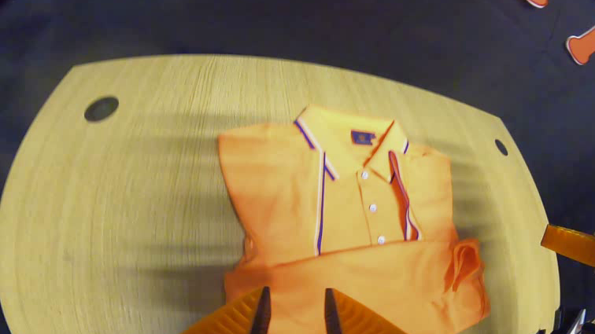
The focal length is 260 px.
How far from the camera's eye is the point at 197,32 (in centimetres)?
34.4

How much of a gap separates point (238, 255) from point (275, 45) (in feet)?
1.273

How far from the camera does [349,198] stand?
31.4cm

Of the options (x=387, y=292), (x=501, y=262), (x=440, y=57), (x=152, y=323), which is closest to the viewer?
(x=152, y=323)

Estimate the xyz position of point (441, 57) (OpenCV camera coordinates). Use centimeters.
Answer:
(29.6, -26.9, 41.8)

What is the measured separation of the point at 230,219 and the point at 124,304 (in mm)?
171

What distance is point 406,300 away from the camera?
0.244 m

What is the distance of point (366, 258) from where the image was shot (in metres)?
0.267

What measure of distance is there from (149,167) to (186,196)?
0.075 m

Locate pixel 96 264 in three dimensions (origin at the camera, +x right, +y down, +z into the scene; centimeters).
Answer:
(-23.2, 11.8, 19.8)

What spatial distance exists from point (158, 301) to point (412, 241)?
1.038 feet

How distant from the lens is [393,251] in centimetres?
27.8

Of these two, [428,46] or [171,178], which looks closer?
[171,178]

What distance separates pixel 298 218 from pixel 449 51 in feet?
1.550

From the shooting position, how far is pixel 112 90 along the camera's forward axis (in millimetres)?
343

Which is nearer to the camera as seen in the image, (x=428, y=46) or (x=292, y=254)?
(x=292, y=254)

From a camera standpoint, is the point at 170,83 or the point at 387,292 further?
the point at 170,83

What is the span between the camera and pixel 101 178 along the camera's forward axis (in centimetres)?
26.2

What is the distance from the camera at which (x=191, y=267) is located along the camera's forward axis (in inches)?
9.03

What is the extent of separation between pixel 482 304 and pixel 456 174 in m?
0.274

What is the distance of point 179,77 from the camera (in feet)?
1.278

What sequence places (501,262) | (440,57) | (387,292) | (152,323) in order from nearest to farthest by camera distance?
(152,323) → (387,292) → (501,262) → (440,57)

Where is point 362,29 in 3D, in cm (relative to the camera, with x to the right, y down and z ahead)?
(11.2, -28.2, 37.7)
